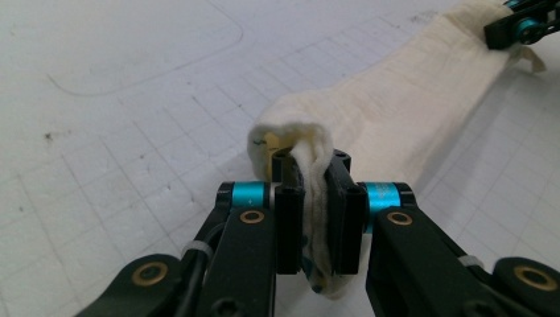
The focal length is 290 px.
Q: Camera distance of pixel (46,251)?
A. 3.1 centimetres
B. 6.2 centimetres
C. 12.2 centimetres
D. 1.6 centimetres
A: C
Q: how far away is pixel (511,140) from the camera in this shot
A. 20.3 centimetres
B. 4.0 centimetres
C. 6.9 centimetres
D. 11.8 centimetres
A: A
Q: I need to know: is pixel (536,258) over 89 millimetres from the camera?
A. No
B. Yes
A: B
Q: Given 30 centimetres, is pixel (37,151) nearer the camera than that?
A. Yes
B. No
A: A
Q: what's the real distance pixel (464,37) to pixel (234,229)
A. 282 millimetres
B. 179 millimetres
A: A
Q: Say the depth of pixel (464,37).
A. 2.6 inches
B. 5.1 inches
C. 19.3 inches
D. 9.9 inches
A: D
